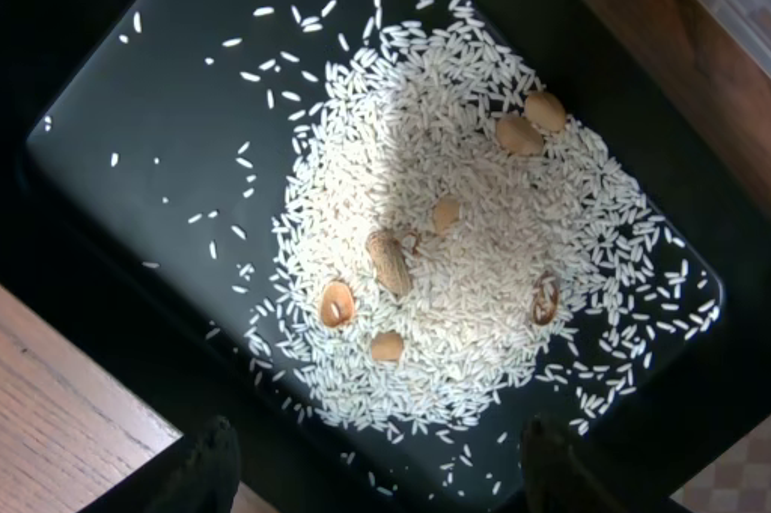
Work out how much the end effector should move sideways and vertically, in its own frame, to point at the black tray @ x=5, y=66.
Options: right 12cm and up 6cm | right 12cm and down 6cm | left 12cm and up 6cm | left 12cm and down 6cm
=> left 12cm and up 6cm
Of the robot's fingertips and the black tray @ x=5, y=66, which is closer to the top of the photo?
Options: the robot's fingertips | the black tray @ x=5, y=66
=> the black tray @ x=5, y=66
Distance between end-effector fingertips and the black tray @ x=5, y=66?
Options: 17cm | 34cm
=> 17cm
